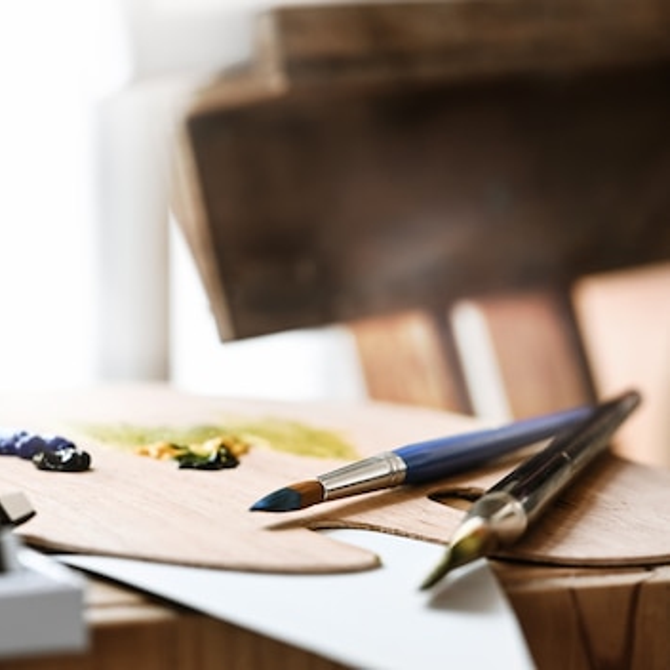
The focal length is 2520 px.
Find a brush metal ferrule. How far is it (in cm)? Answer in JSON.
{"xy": [364, 476], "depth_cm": 86.9}
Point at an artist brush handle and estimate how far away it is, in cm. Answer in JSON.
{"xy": [482, 446], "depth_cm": 93.4}
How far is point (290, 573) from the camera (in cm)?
77.4
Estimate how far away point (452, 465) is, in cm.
90.7
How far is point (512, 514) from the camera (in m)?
0.798
